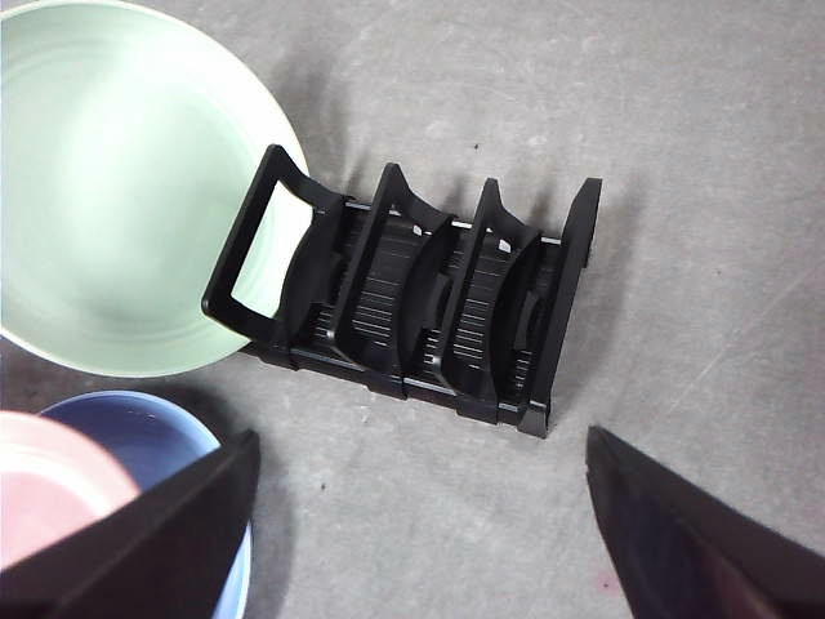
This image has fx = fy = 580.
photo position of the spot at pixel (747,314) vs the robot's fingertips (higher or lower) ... Higher
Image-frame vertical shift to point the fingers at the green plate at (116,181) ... Up
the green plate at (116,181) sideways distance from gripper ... Left by 7 inches
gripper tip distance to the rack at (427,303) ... 9 inches
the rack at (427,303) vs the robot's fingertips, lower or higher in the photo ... Higher
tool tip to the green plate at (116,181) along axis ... 9 inches
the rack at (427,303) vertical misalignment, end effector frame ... Down by 2 inches
